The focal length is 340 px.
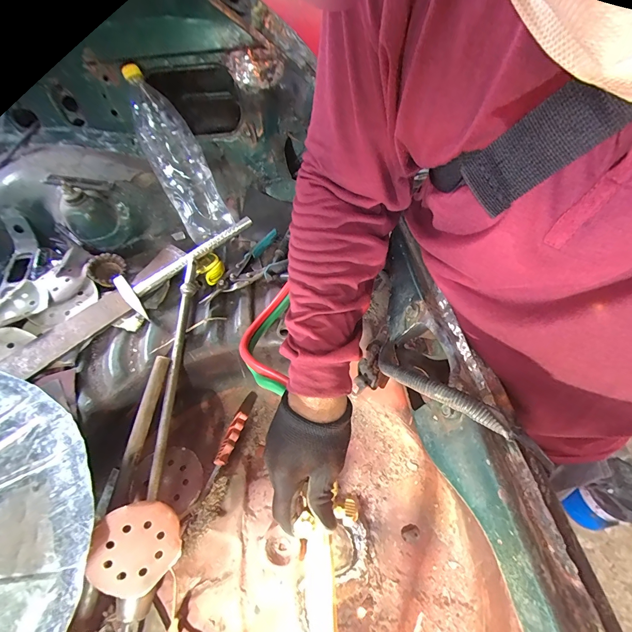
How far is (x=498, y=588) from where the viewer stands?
411 mm

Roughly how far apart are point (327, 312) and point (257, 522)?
382 mm

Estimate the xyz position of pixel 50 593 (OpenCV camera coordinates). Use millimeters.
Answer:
(-298, 312, 385)

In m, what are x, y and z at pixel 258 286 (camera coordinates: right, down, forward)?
(-0.114, -0.059, 0.682)

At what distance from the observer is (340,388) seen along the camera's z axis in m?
0.344

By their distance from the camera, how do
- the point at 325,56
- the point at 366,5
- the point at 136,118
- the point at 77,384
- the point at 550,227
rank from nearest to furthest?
1. the point at 550,227
2. the point at 366,5
3. the point at 325,56
4. the point at 77,384
5. the point at 136,118

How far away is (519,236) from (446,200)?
0.219ft

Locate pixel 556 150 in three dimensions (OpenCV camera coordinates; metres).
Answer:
(0.116, -0.080, 0.165)

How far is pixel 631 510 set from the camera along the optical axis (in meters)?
0.996

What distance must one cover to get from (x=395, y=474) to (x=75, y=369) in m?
0.569

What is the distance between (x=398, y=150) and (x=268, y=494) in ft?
1.752

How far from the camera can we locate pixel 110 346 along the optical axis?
0.605 m

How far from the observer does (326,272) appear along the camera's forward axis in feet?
1.160

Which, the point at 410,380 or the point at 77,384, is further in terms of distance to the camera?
the point at 77,384

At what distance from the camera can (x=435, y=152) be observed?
234 millimetres

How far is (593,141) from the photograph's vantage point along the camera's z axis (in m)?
0.159

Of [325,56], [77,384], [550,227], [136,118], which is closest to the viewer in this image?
[550,227]

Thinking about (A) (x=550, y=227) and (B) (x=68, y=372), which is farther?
(B) (x=68, y=372)

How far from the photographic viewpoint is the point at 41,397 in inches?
20.66

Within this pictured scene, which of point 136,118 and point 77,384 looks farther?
point 136,118

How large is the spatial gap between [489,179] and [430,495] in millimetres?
539

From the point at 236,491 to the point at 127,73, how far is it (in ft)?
2.350

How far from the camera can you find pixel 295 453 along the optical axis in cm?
32.9
